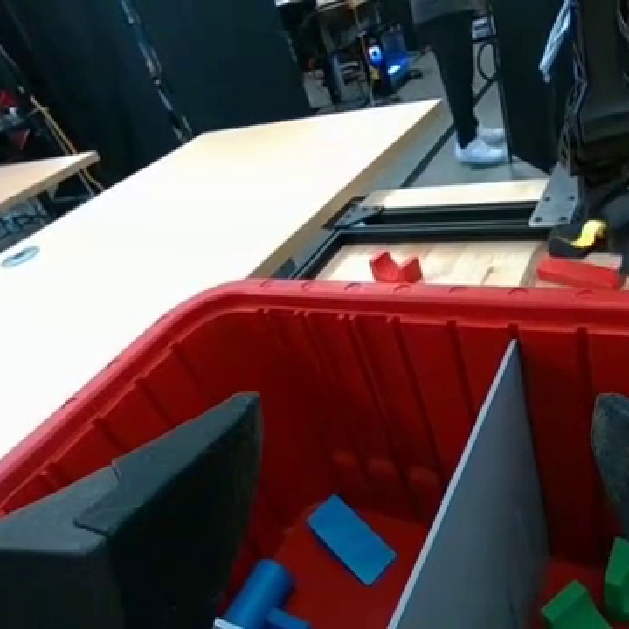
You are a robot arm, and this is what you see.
**If the picture were mirrored vertically, on which side of the block at <334, 523> would the grey divider at <474, 579> show up, left or right?**
right

**Seen by the camera, which item is not farther right, the block at <334, 523> or the grey divider at <474, 579>?**
the block

